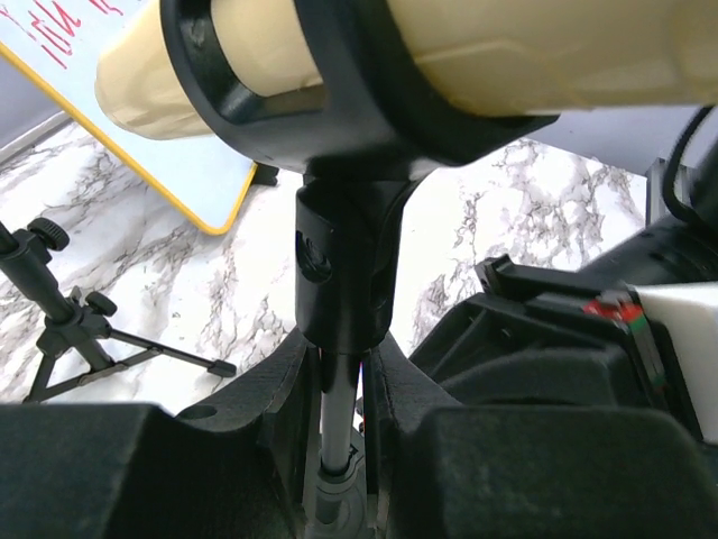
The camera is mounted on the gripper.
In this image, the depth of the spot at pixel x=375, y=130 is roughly sixty-one millimetres.
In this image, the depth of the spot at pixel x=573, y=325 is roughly one hundred fifty-nine millimetres.
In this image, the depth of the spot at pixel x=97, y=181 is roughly four hundred ninety-one millimetres.
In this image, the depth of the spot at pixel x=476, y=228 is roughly five hundred seven millimetres.
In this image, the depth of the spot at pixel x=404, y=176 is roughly seventy-eight millimetres.
